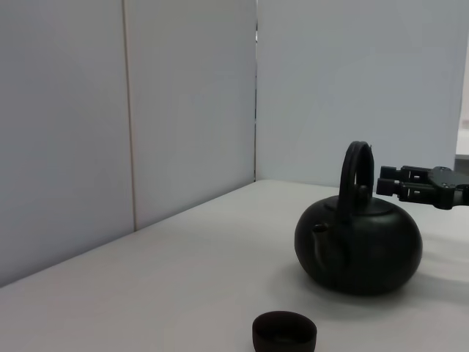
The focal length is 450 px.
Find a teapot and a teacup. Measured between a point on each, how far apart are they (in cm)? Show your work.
Teapot: at (359, 248), depth ≈ 43.8 cm
Teacup: at (285, 331), depth ≈ 39.1 cm
Offset across the image ≈ 10.2 cm
Depth offset = 43.8 - 39.1 = 4.7 cm
Straight-line distance = √(offset across the image² + depth offset²) = √(10.2² + 4.7²) = 11.2 cm
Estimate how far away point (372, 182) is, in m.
0.512
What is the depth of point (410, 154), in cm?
86.3
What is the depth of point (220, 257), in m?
0.576
